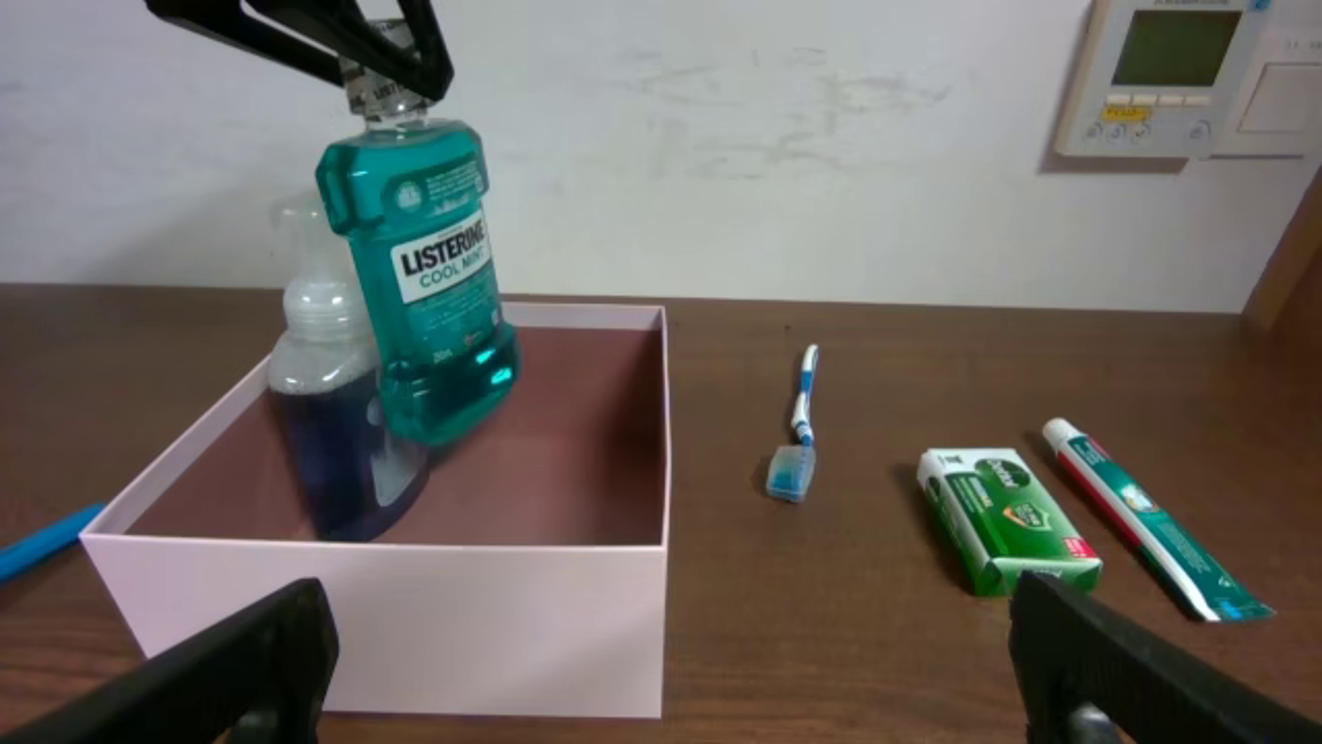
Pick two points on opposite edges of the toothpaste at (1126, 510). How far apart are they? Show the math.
Actual size ≈ 13.7 cm
Opposite edges: (1043, 430), (1240, 619)
Apparent size = sqrt((1240 - 1043)^2 + (619 - 430)^2) = 273 px
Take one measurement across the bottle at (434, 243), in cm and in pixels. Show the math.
Actual size ≈ 5.4 cm
Opposite edges: (354, 258), (486, 234)
Apparent size = sqrt((486 - 354)^2 + (258 - 234)^2) = 134 px
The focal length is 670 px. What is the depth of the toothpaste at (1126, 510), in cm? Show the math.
Depth = focal length * actual size / apparent size = 670 * 13.7 / 273 = 33.6 cm
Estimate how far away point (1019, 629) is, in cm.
9.2
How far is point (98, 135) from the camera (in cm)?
56.5
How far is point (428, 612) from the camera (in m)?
0.22
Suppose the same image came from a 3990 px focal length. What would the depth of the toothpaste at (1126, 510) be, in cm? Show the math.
Depth = focal length * actual size / apparent size = 3990 * 13.7 / 273 = 200.2 cm
